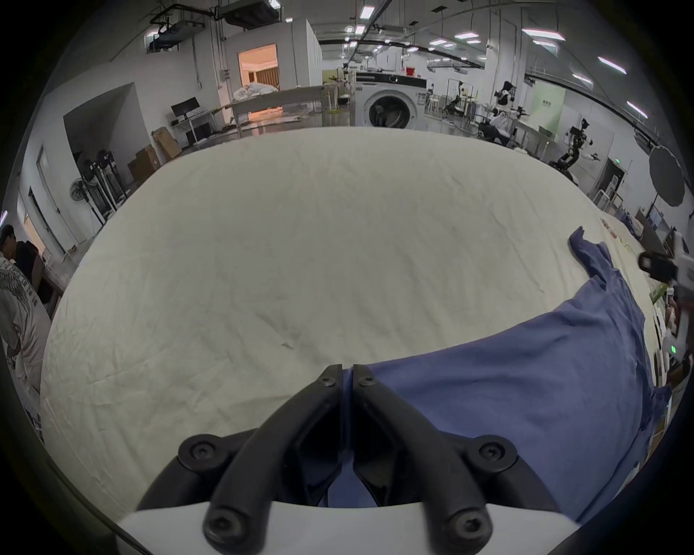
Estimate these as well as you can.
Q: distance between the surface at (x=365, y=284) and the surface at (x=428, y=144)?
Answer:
53.1cm.
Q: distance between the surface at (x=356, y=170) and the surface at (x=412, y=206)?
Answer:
14.1cm.
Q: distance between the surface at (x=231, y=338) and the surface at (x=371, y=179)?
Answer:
30.4cm.
